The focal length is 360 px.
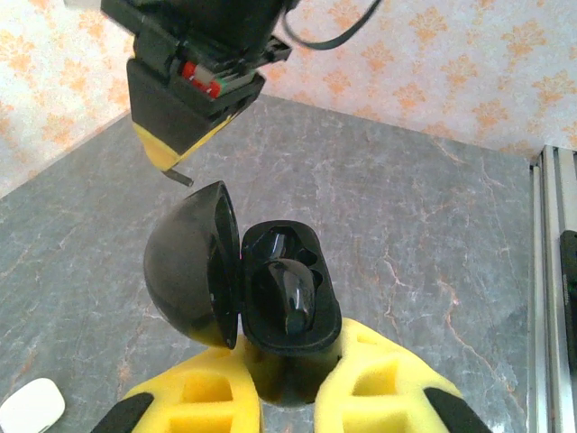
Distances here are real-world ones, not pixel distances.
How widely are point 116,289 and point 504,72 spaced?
25.80 inches

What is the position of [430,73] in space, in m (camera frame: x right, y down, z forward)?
(0.257, -0.252, 0.617)

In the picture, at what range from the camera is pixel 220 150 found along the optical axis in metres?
0.599

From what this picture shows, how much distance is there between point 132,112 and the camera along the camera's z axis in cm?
20.8

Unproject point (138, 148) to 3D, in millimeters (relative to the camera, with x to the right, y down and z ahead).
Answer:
(-249, -118, 603)

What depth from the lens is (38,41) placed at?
51.5 cm

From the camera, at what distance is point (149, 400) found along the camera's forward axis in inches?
2.40

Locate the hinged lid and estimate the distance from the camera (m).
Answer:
(192, 267), 0.062 m

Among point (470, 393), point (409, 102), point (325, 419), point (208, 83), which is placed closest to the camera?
point (325, 419)

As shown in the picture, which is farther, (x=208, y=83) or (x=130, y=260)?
(x=130, y=260)

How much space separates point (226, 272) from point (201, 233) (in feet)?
0.037

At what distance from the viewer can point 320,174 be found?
556 mm

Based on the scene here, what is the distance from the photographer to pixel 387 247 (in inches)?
17.91

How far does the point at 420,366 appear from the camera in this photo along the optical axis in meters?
0.068

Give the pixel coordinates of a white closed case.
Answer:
[32,406]

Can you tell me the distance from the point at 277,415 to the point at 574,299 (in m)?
0.351

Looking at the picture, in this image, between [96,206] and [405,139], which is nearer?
[96,206]

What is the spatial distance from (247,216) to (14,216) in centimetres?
32.6

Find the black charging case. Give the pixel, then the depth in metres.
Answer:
(317, 336), 0.068 metres

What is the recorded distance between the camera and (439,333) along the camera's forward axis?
37.4cm
